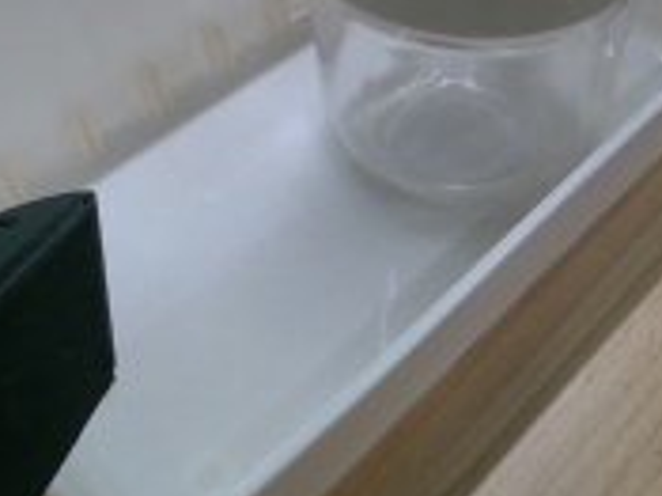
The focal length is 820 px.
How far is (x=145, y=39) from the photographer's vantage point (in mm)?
244

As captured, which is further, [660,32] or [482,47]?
[660,32]

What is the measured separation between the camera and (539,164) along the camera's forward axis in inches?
8.08

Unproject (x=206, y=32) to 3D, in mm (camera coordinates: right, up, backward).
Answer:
(-39, 68, -258)

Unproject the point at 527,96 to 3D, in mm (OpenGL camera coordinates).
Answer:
(45, 35, -182)

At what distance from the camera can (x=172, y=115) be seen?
259mm

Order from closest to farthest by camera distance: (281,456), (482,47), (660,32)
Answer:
(281,456) → (482,47) → (660,32)

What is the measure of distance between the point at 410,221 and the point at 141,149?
0.281 feet

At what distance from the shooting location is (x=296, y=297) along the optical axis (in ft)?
0.723

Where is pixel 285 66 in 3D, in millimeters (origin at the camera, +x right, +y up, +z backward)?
(-15, 61, -273)

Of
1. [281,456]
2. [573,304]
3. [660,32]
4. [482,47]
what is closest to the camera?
[281,456]

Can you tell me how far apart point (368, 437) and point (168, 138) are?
125 millimetres

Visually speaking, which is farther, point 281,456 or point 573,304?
point 573,304

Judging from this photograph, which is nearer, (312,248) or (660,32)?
(312,248)

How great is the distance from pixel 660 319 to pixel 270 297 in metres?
0.102

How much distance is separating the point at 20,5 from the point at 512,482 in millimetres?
168

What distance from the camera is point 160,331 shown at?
219 mm

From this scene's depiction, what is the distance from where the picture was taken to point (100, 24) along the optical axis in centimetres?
23.1

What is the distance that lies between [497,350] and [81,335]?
0.137 m

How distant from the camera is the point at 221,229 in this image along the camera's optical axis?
0.235 meters

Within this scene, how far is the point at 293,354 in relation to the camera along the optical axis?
211mm

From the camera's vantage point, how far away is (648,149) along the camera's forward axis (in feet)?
0.656
